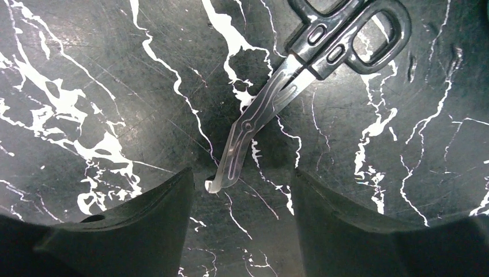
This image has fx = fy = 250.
What forward advance puts the fingertips level with the scissors in millimetres?
30mm
Is the scissors right of the gripper or left of it?
right
